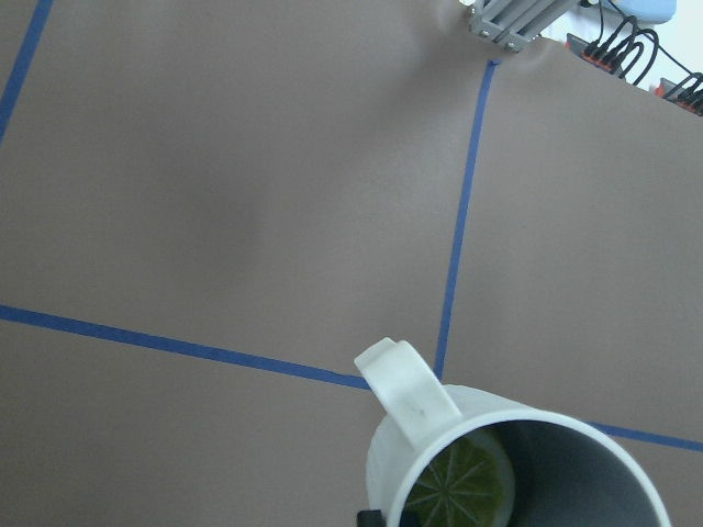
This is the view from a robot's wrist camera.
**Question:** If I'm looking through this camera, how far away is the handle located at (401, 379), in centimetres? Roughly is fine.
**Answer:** 19cm

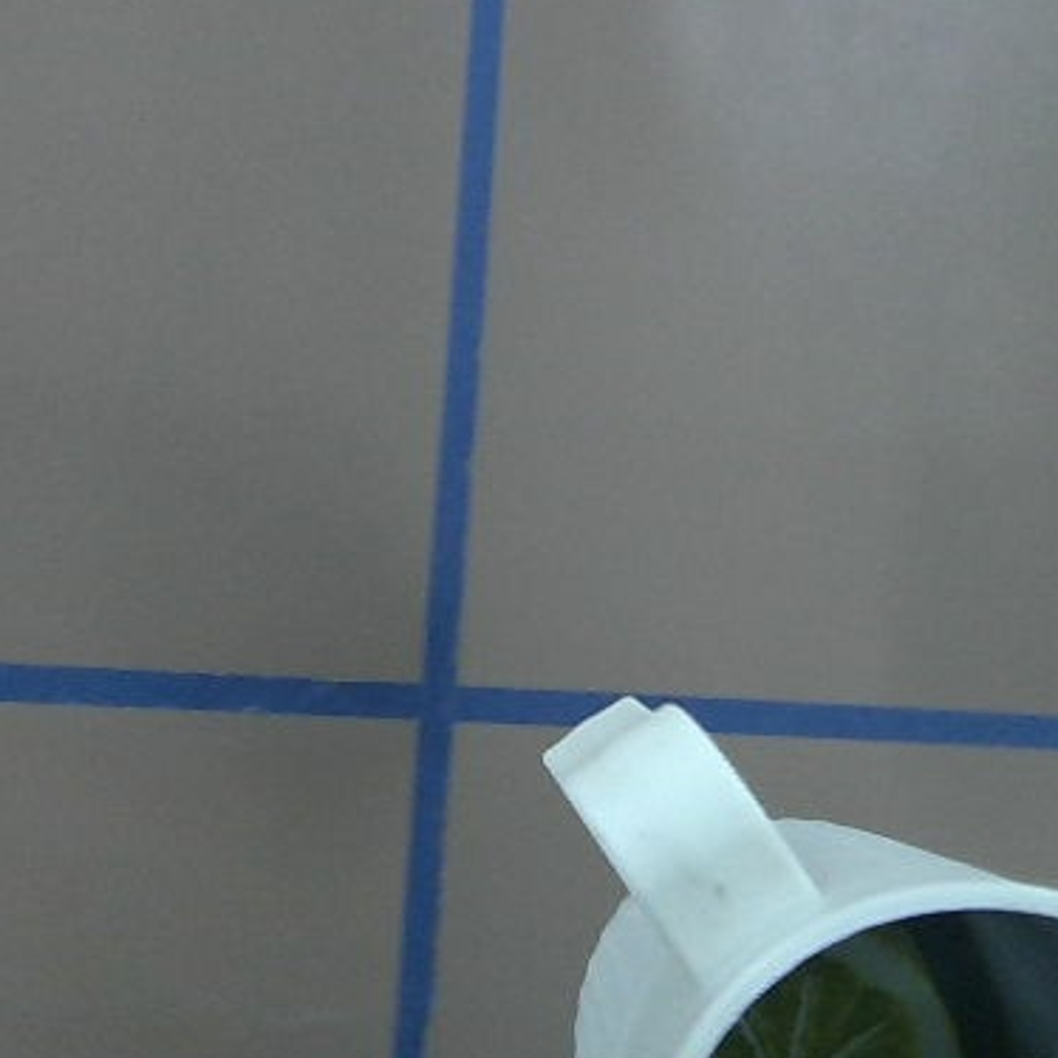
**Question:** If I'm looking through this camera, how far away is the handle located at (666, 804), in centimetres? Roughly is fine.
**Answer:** 18cm

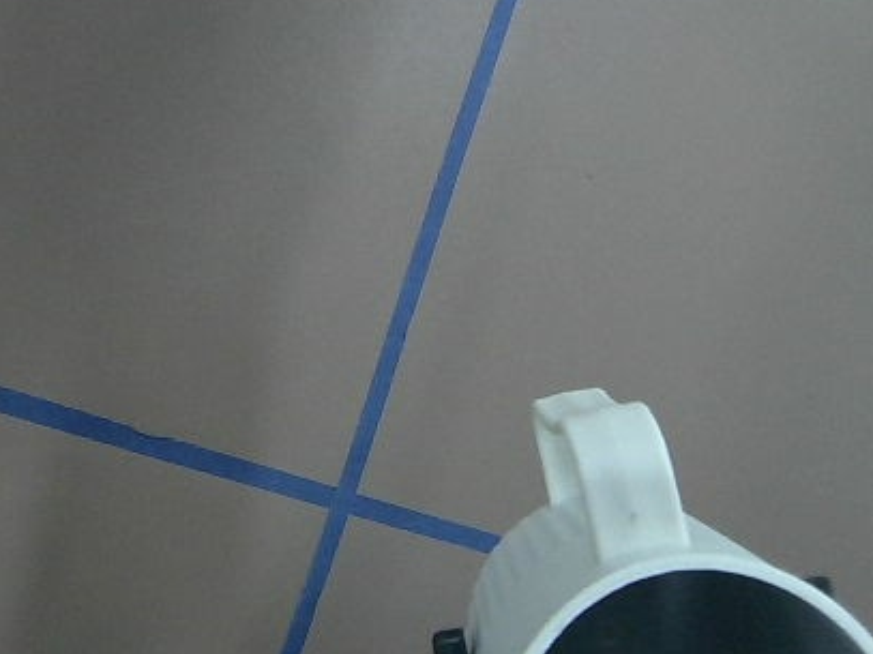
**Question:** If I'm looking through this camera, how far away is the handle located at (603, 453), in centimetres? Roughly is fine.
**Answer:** 19cm

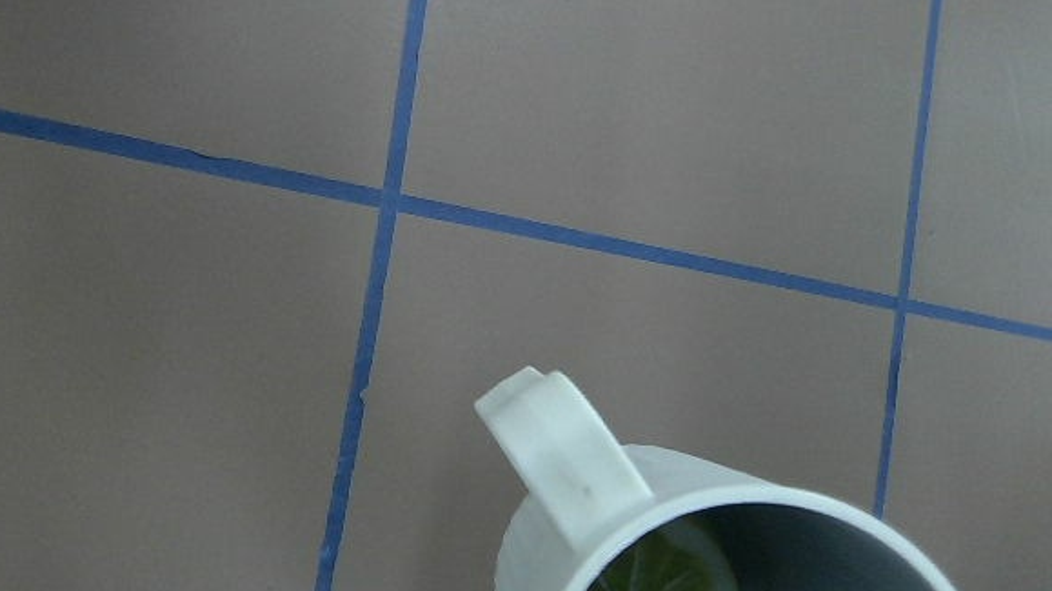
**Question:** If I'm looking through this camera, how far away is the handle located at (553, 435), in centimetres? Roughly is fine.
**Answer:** 19cm

